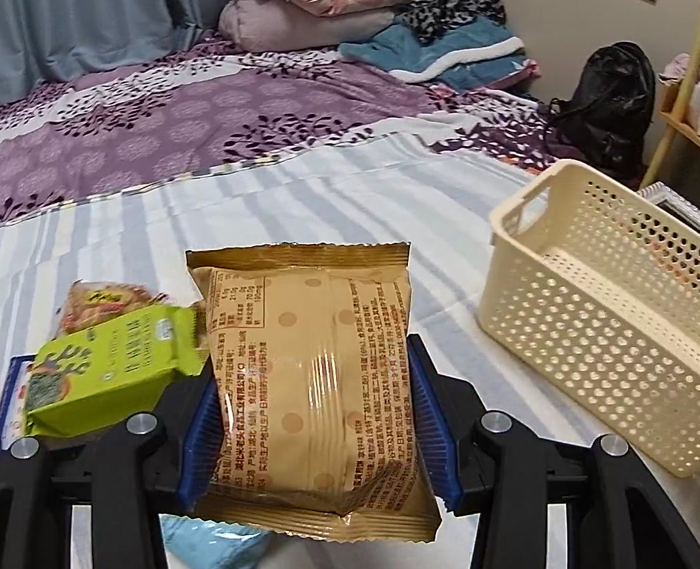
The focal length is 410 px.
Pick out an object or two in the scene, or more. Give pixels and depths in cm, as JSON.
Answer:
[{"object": "striped bed sheet", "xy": [354, 205], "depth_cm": 49.4}, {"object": "green packet", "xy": [107, 373], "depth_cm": 22.9}, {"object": "black bag", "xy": [614, 105], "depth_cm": 72.0}, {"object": "cream perforated basket", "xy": [587, 373], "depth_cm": 26.9}, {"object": "tan snack packet", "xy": [313, 326], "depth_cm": 10.8}]

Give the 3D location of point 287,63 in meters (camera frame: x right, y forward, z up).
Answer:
(-0.181, 1.090, 0.659)

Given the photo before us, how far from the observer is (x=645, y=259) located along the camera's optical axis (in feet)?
1.14

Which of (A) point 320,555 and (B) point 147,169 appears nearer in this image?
(A) point 320,555

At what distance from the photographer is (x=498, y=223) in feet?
0.92

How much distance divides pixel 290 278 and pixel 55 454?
0.257ft

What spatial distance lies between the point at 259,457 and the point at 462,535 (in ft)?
0.65

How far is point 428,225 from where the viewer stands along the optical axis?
45.5cm

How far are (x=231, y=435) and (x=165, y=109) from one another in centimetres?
97.2

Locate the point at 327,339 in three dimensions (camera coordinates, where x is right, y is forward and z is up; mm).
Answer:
(-6, 106, -14)

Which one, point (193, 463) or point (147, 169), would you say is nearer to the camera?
point (193, 463)

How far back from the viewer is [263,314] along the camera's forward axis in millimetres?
108

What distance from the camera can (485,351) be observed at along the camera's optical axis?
1.074 ft

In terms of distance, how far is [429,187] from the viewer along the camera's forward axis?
1.741 feet

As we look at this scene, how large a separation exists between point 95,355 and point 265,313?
0.21 meters

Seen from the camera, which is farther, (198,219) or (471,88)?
(471,88)

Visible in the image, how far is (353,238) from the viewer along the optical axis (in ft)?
1.42

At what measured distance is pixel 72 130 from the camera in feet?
2.51
